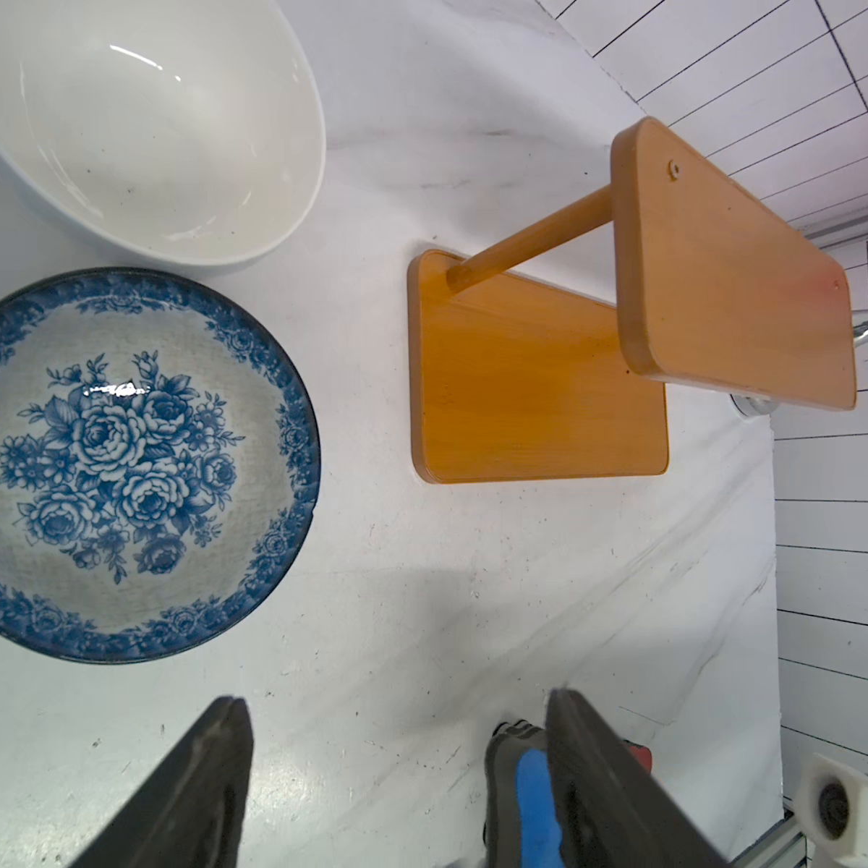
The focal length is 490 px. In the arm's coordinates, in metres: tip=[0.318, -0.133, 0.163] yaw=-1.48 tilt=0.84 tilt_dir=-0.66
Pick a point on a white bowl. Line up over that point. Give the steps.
White bowl: at (141, 106)
Going straight down, the gripper lands at: (215, 614)
Error right in the image ≈ -0.025 m
Error up in the image ≈ 0.198 m
Image right, in the arm's axes = (cos(yaw), sin(yaw)) = (cos(-1.48), sin(-1.48)) = (0.091, -0.996)
Image up, in the arm's axes = (-sin(yaw), cos(yaw)) = (0.996, 0.091)
Move = error right * image right + error up * image up = -0.025 * (0.091, -0.996) + 0.198 * (0.996, 0.091) = (0.195, 0.043) m
Goal = tip + move = (0.318, -0.133) + (0.195, 0.043) = (0.513, -0.090) m
Length of the move = sqrt(0.195^2 + 0.043^2) = 0.200 m
Lined up before moving (within 0.02 m)? 0.200 >= 0.02, so no
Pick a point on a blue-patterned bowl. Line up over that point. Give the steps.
Blue-patterned bowl: at (112, 462)
Going straight down, the gripper lands at: (215, 614)
Error right in the image ≈ -0.029 m
Error up in the image ≈ 0.052 m
Image right, in the arm's axes = (cos(yaw), sin(yaw)) = (cos(-1.48), sin(-1.48)) = (0.091, -0.996)
Image up, in the arm's axes = (-sin(yaw), cos(yaw)) = (0.996, 0.091)
Move = error right * image right + error up * image up = -0.029 * (0.091, -0.996) + 0.052 * (0.996, 0.091) = (0.049, 0.034) m
Goal = tip + move = (0.318, -0.133) + (0.049, 0.034) = (0.367, -0.099) m
Length of the move = sqrt(0.049^2 + 0.034^2) = 0.060 m
Lined up before moving (within 0.02 m)? 0.060 >= 0.02, so no
